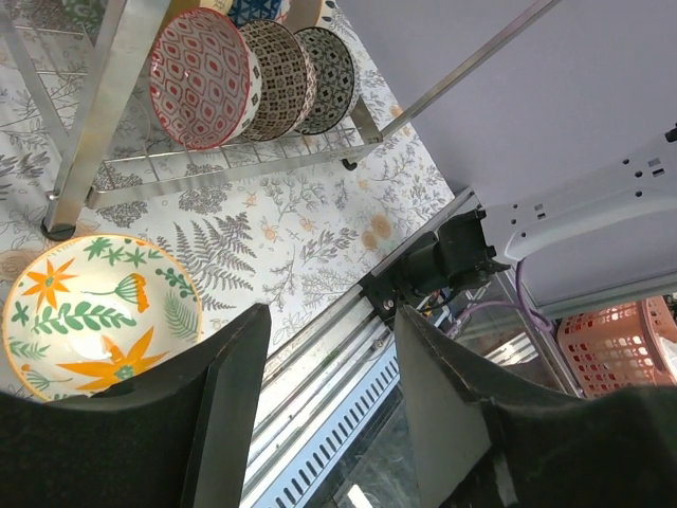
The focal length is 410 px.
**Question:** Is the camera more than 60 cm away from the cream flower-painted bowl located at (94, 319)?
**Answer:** No

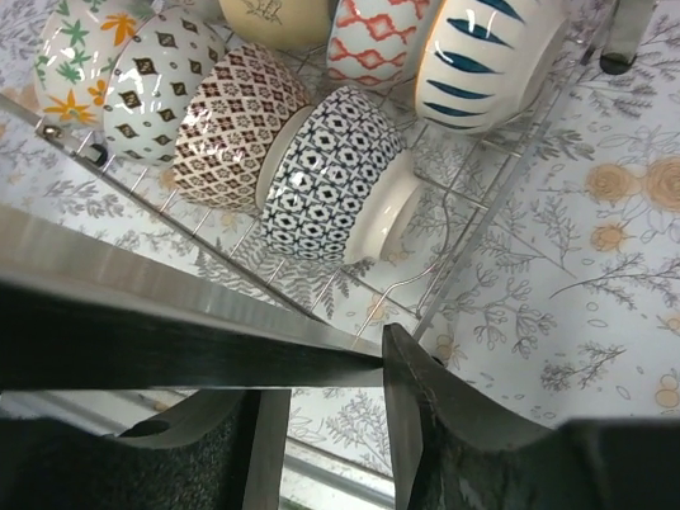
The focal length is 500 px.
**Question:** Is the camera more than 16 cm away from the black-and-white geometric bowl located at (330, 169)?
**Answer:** Yes

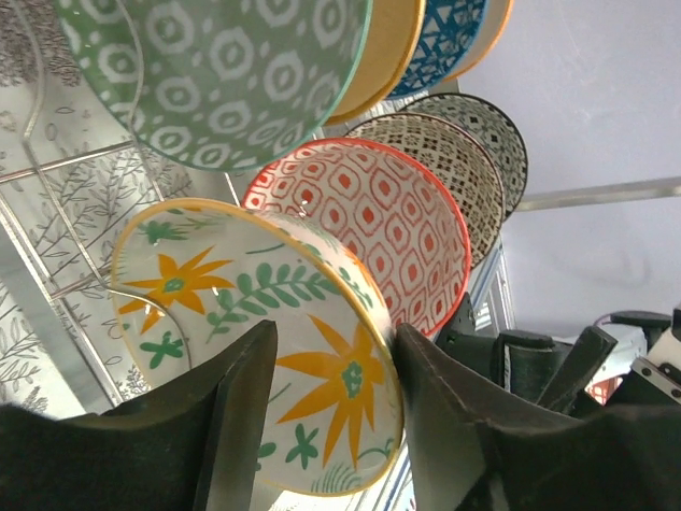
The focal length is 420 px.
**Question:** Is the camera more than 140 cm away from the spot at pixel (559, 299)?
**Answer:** No

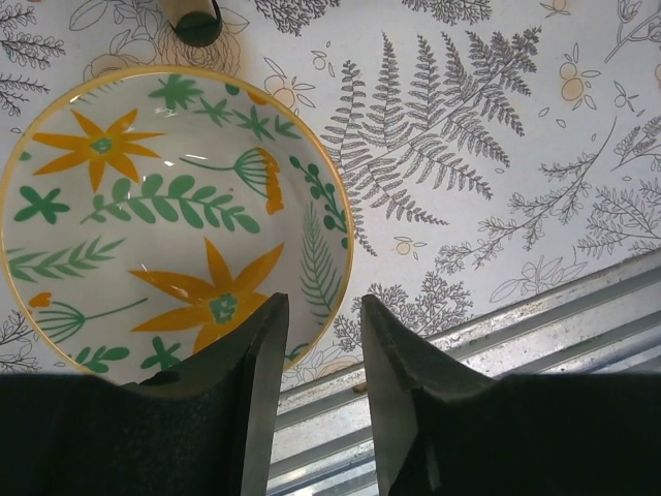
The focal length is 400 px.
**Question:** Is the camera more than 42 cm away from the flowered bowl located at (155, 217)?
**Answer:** No

